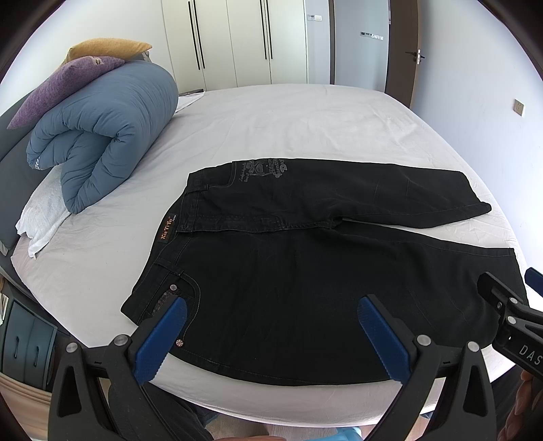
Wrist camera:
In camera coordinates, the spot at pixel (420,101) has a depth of one hundred sixty centimetres.
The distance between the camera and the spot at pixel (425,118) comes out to one hundred sixty-two centimetres.
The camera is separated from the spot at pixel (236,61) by one hundred eighty-seven centimetres.
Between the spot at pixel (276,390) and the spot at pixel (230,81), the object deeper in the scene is the spot at pixel (230,81).
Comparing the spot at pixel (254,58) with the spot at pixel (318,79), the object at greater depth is the spot at pixel (318,79).
